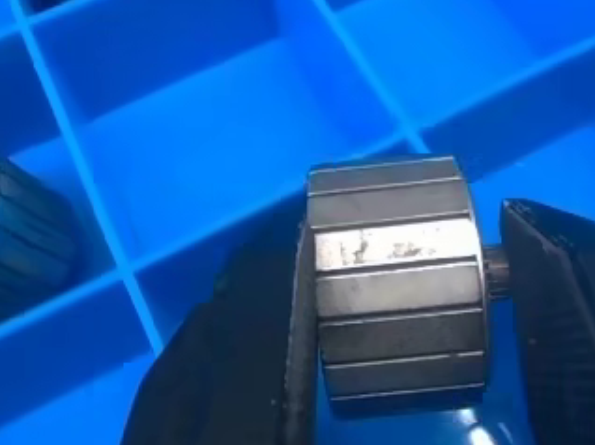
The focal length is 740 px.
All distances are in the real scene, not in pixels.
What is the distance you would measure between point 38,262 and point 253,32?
0.226ft

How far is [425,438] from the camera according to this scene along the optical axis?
4.69 inches

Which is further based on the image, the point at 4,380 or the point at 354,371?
the point at 4,380

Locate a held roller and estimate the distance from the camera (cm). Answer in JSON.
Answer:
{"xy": [390, 307], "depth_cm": 8.9}

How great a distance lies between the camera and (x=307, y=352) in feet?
0.253

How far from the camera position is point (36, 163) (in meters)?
0.163

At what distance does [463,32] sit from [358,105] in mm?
46

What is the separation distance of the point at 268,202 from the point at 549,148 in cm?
6.7

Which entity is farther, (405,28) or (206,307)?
(405,28)

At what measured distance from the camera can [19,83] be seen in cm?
14.9

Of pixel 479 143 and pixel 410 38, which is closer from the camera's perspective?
pixel 479 143

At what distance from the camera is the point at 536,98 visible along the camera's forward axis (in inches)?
5.22

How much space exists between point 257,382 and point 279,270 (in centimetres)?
1.8

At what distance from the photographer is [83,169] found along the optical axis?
0.128 metres

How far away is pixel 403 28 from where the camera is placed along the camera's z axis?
0.170m

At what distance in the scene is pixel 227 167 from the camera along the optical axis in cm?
15.9

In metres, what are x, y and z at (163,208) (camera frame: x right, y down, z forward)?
(-0.028, -0.003, 0.156)

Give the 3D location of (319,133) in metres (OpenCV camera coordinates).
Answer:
(0.005, -0.020, 0.160)
